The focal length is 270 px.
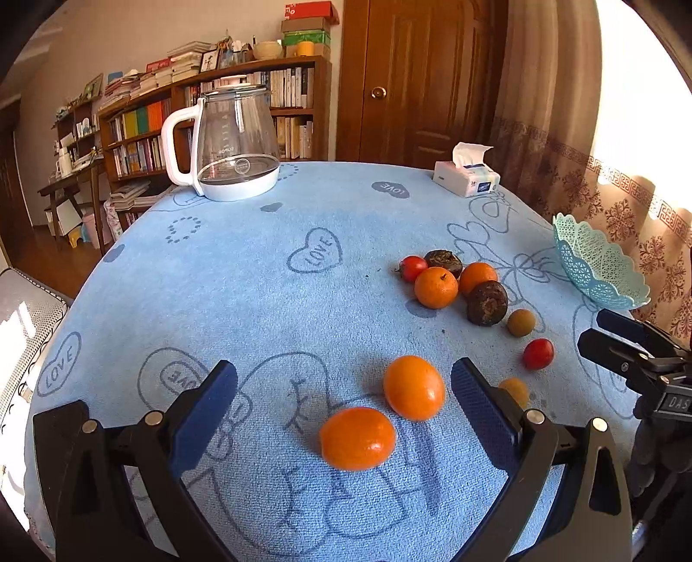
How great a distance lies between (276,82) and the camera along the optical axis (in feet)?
3.159

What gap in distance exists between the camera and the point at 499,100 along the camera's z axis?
84.4 centimetres

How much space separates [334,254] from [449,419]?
201mm

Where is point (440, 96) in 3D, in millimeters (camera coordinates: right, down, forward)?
(498, -967, 1041)

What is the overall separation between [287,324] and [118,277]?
0.219 meters

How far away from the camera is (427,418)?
0.144 meters

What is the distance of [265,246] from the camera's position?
0.291m

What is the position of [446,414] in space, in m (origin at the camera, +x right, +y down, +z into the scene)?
(0.071, 0.090, 0.158)

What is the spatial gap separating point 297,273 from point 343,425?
16.8 cm

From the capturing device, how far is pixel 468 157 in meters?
0.461

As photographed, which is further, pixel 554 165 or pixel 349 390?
pixel 554 165

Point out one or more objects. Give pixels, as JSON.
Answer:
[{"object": "glass kettle", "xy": [234, 143]}]

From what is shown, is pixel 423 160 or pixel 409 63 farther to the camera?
pixel 423 160

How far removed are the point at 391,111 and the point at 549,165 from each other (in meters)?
0.815

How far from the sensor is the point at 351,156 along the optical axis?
52.50 inches

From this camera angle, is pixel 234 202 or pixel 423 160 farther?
pixel 423 160

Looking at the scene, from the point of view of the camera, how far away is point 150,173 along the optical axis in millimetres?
1272

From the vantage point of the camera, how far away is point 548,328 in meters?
0.218
